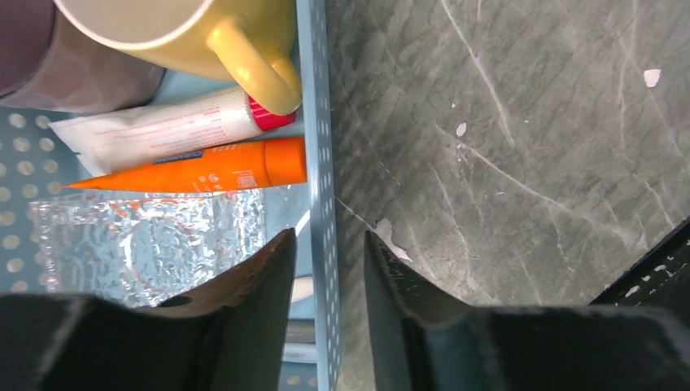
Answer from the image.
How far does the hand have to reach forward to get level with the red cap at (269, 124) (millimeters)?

84

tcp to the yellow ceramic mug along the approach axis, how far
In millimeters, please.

48

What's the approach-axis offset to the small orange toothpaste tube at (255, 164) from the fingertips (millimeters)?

64

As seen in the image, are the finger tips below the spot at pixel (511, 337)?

no

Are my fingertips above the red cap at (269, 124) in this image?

no

